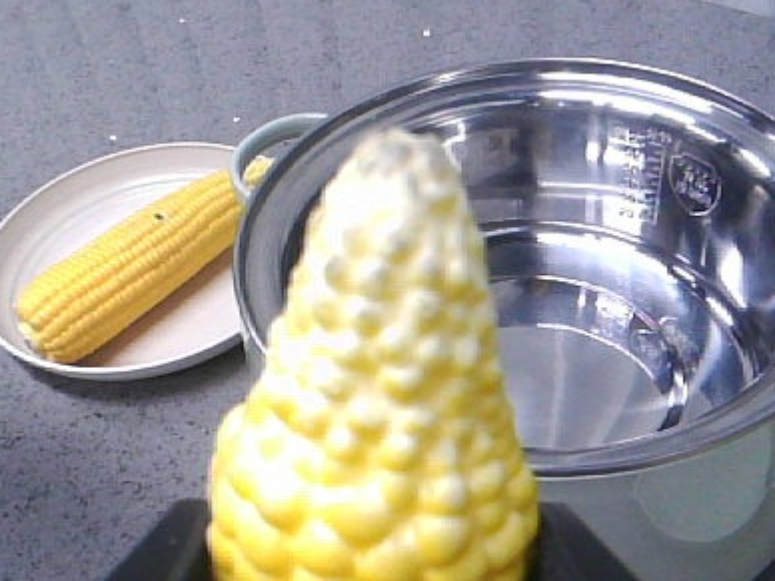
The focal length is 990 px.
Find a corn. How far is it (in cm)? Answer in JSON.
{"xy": [372, 490], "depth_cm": 9.7}
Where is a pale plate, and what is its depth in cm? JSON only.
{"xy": [196, 324], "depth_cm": 54.4}
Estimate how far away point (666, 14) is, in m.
0.733
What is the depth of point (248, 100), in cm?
71.1
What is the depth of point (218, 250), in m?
0.565
